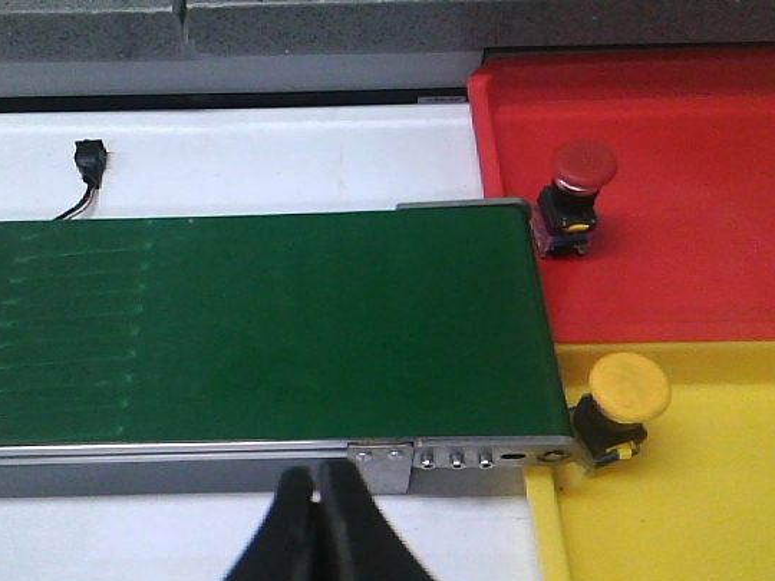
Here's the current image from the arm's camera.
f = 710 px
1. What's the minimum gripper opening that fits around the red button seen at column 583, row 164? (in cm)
3.7 centimetres
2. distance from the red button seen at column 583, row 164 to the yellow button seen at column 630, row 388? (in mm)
150 millimetres
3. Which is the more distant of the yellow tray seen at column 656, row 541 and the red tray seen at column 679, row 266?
The red tray
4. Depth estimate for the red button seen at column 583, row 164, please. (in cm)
42.4 centimetres
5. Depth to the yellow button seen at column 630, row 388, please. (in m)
0.345 metres
